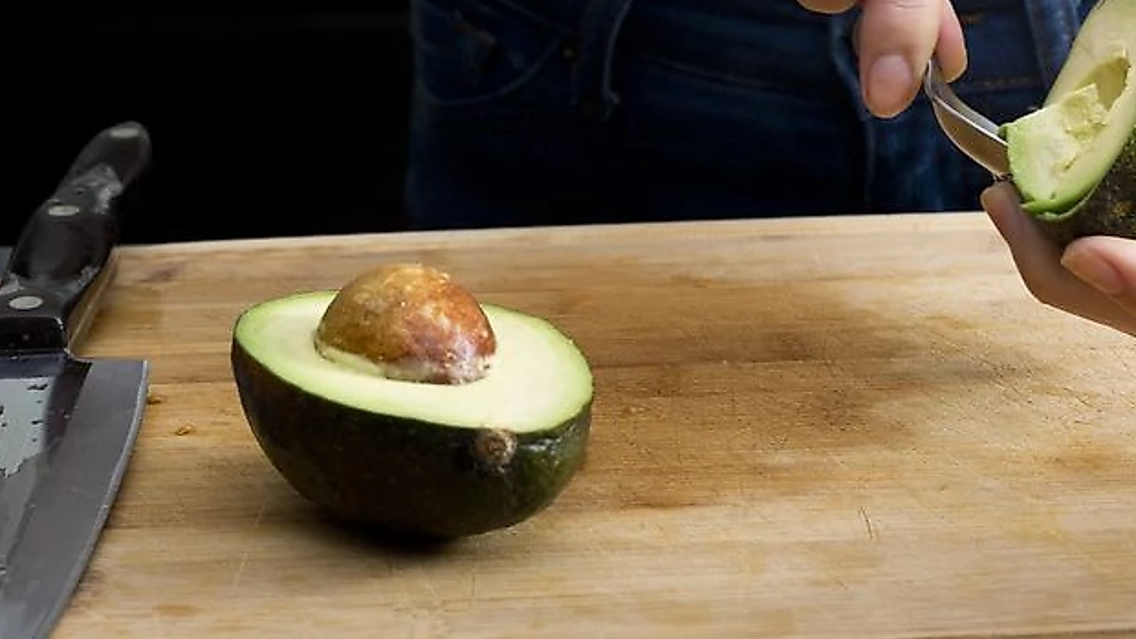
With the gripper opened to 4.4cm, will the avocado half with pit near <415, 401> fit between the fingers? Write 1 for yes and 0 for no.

0

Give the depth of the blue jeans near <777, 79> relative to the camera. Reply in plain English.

The blue jeans near <777, 79> sit about 114.0cm away.

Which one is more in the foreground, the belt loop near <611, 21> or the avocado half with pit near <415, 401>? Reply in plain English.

The avocado half with pit, by the look of it.

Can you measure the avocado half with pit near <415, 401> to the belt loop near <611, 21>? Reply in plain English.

approx 28.2cm

